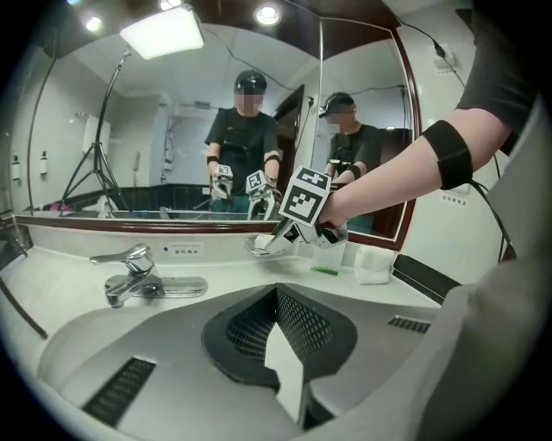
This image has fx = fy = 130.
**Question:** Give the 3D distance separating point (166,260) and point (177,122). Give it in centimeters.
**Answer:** 246.8

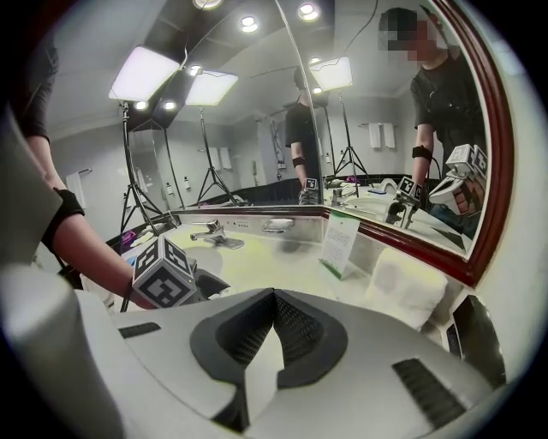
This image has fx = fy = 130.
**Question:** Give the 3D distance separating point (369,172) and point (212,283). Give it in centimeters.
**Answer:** 227.5

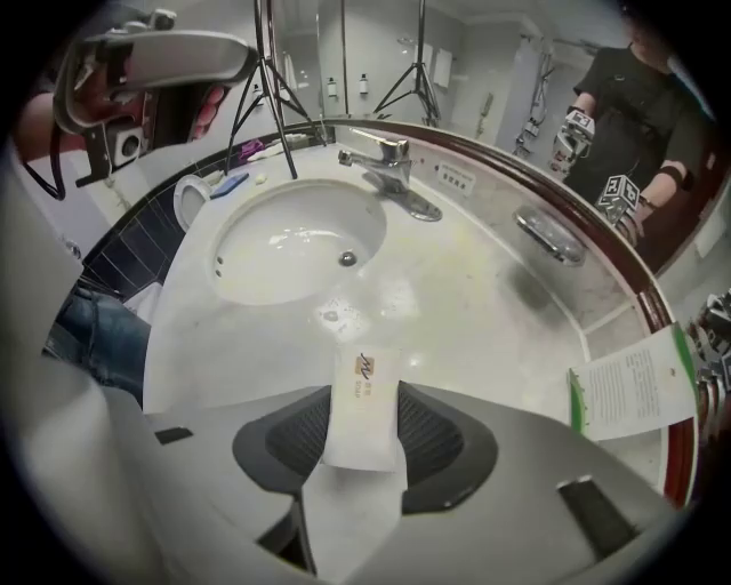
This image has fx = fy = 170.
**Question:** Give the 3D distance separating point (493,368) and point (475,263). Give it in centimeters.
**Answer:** 15.2

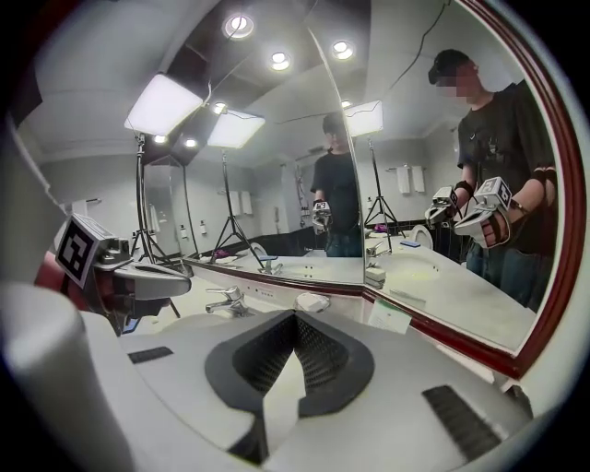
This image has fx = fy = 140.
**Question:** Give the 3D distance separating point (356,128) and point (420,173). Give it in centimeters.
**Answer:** 131.9

